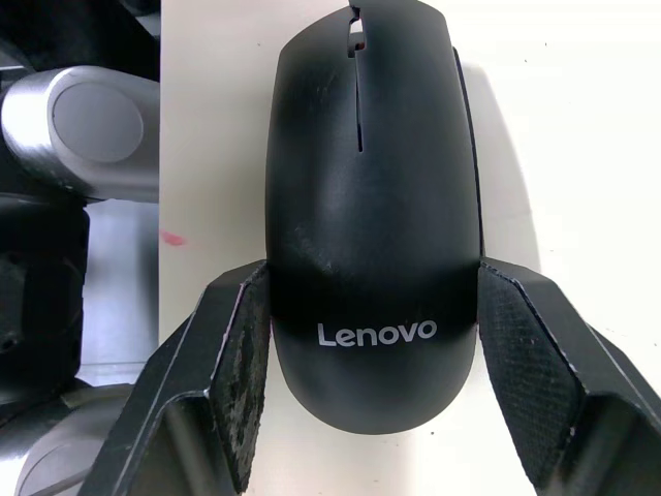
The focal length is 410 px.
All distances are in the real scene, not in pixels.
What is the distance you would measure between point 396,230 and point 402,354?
2.7 cm

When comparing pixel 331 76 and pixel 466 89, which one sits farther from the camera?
pixel 466 89

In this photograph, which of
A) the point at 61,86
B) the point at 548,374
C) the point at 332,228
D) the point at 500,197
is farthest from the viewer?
the point at 61,86

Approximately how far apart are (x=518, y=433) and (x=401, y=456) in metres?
0.058

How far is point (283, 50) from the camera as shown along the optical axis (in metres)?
0.114

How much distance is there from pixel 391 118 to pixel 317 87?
2.0cm

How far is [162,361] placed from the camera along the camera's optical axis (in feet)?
0.201

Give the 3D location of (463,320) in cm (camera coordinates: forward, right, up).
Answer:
(9.2, 3.0, -1.7)

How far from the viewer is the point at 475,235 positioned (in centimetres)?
9.8

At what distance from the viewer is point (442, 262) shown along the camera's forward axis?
3.47 inches

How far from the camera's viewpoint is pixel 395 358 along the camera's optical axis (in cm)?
8.7

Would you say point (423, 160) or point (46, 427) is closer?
point (423, 160)

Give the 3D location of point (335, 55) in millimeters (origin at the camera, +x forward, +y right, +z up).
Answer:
(98, 1, 46)

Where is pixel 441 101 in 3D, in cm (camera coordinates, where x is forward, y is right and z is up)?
(9.9, 2.7, 3.5)

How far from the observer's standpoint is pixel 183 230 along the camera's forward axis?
0.140 meters

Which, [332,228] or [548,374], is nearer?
[548,374]

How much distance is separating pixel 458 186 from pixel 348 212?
0.028 meters

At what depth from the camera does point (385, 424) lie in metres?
0.093

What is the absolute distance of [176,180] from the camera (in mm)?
142

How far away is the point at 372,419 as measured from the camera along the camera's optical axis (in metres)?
0.092

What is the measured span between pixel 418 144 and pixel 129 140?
0.252 meters

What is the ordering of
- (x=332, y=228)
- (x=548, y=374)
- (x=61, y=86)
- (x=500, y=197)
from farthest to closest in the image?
(x=61, y=86) > (x=500, y=197) > (x=332, y=228) > (x=548, y=374)
